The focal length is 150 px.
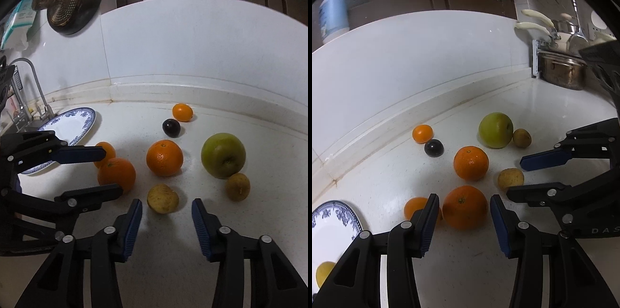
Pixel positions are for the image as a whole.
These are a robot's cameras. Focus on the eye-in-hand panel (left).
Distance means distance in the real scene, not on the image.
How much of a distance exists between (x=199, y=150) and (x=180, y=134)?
1.70 inches

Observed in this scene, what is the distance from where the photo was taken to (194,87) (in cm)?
26.1

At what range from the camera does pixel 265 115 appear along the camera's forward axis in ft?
0.74

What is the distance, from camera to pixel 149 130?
9.31 inches

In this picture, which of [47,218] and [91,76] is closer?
[47,218]

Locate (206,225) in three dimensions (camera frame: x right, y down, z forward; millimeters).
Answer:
(31, 43, 76)

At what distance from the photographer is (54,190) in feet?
0.55

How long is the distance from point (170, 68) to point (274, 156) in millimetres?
253

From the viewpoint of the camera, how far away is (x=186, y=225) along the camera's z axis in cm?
11.9

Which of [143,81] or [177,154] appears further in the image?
[143,81]

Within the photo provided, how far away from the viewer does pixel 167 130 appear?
206 mm

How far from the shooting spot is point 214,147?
0.438 ft

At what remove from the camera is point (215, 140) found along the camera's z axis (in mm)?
137

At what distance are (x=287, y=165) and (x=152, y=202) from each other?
201mm

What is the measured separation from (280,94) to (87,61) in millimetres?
467

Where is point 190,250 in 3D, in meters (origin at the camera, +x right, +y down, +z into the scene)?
(0.029, 0.082, 0.101)

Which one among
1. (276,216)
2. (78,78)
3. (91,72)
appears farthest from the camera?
(78,78)
